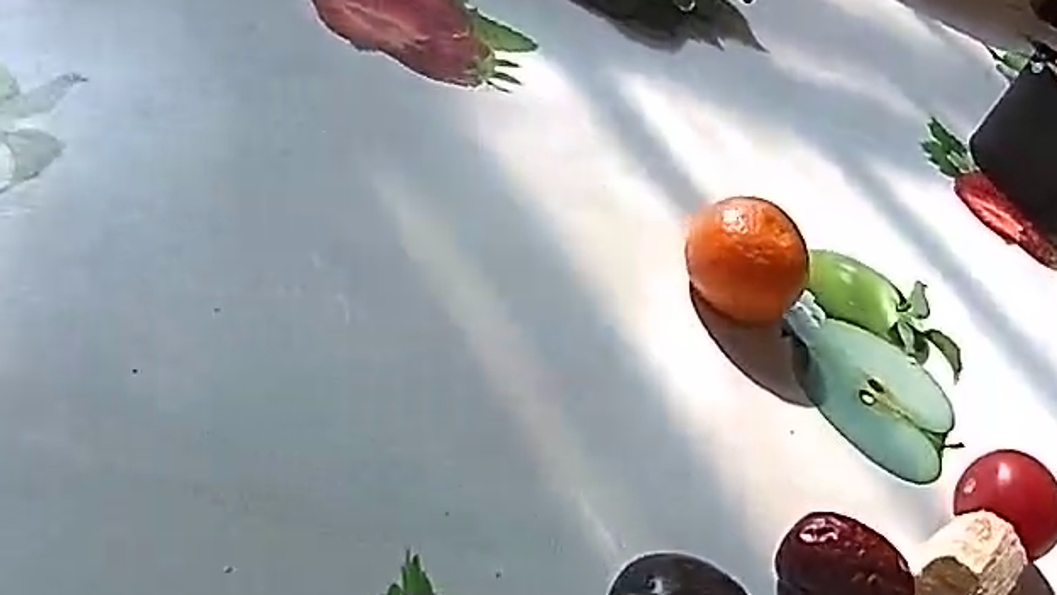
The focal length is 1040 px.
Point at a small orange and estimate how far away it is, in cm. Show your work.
Location: (747, 255)
Endpoints: (747, 197), (747, 324)
Size in pixels = 324 - 197 = 127 px
Actual size ≈ 3.3 cm
Distance = focal length × actual size / size in pixels = 1040 × 3.3 / 127 = 27.0 cm
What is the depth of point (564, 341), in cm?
24.3
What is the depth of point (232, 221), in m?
0.225
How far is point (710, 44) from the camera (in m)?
0.400
